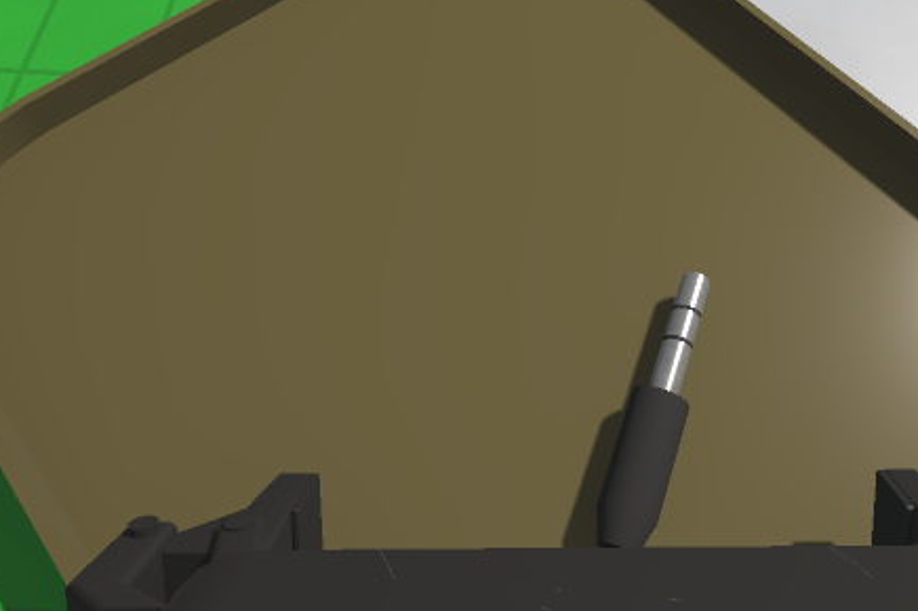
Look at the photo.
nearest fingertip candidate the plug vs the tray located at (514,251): the plug
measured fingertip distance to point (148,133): 0.147m
